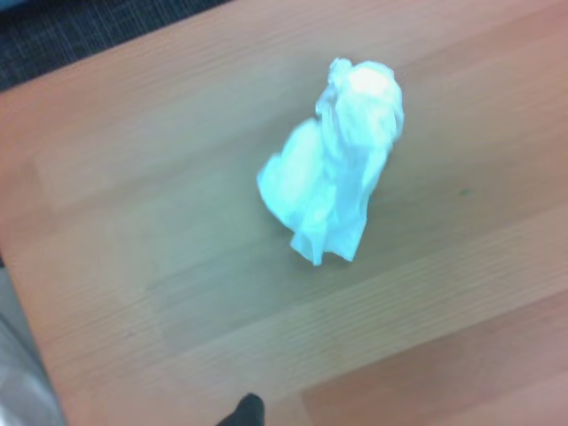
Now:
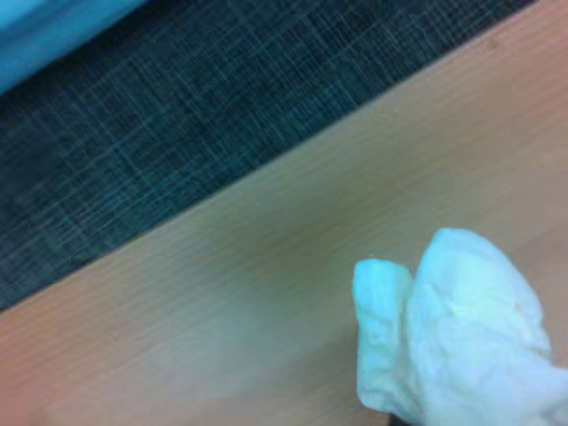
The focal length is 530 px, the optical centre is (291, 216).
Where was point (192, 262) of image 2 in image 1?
[172, 60]
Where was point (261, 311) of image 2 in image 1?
[207, 95]
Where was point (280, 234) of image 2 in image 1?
[224, 53]
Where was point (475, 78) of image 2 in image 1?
out of view
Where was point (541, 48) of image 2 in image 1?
out of view
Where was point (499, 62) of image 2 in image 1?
out of view
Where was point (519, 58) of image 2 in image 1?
out of view
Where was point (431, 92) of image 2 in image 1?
out of view
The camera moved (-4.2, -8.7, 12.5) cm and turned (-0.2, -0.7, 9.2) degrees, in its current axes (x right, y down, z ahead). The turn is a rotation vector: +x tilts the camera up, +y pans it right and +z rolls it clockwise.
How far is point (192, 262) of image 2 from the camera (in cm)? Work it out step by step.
In image 1: (172, 60)
Lens distortion: small
Without the rotation = (172, 60) rotated by (0.2, 0.7, -9.2) degrees = (155, 79)
Disparity in y = 79 - 262 = -183 px
Pixels from centre = 79 - 216 = -137 px
Depth = (focal length · move down - pixels from centre · move ahead) / disparity = (530 · (-8.7) - (-137) · 12.5) / (-183) = (-4611 - (-1712.5)) / (-183) = -2898.5 / (-183) = 15.8 cm
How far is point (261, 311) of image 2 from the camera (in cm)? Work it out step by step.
In image 1: (207, 95)
Lens distortion: small
Without the rotation = (207, 95) rotated by (0.2, 0.7, -9.2) degrees = (195, 108)
Disparity in y = 108 - 311 = -203 px
Pixels from centre = 108 - 216 = -108 px
Depth = (focal length · move down - pixels from centre · move ahead) / disparity = (530 · (-8.7) - (-108) · 12.5) / (-203) = (-4611 - (-1350)) / (-203) = -3261 / (-203) = 16.1 cm
